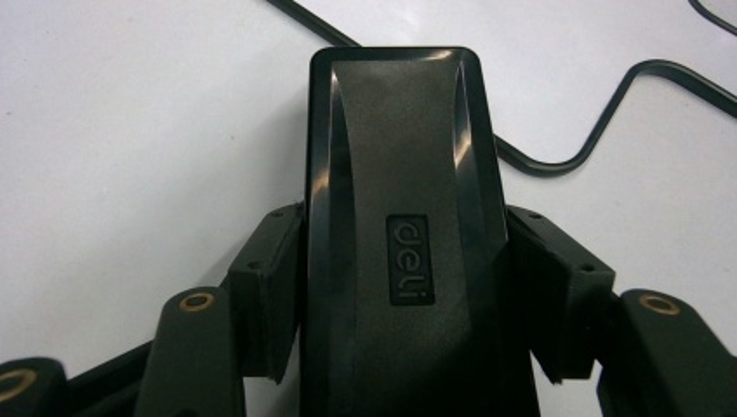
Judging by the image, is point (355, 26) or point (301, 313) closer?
point (301, 313)

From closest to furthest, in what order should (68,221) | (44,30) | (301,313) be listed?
(301,313)
(68,221)
(44,30)

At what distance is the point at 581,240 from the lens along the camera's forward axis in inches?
5.02

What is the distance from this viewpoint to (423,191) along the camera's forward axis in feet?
0.280

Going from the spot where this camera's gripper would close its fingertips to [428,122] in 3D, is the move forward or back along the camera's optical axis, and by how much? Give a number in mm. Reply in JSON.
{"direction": "back", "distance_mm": 22}

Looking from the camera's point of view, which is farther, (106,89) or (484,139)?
(106,89)

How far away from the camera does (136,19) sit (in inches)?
5.65

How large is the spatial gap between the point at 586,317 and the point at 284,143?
10.2 centimetres

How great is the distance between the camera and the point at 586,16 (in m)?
0.164

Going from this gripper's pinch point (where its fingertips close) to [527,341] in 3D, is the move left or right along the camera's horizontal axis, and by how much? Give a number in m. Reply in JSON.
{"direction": "right", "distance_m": 0.023}

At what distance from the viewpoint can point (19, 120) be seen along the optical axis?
4.91 inches

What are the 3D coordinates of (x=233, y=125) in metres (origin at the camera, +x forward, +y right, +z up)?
(0.131, -0.047, 0.029)

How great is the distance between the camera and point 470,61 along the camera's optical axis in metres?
0.097

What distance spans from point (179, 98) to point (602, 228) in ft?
0.509

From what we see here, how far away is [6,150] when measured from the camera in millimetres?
121

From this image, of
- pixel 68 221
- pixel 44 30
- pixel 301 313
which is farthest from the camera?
pixel 44 30

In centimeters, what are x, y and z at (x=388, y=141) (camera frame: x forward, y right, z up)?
(8.9, 0.5, 1.6)

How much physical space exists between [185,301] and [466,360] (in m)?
0.054

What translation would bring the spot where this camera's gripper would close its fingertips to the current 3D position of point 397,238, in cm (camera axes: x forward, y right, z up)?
(-3.2, -0.3, 0.1)

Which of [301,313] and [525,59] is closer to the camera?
[301,313]

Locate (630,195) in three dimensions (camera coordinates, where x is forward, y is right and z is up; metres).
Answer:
(0.136, 0.095, 0.005)

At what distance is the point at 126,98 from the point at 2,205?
4.9cm

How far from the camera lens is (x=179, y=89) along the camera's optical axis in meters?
0.134

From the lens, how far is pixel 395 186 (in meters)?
0.086

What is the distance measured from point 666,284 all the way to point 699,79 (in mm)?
92

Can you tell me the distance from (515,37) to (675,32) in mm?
76

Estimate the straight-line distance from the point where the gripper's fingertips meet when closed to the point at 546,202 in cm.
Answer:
5.6
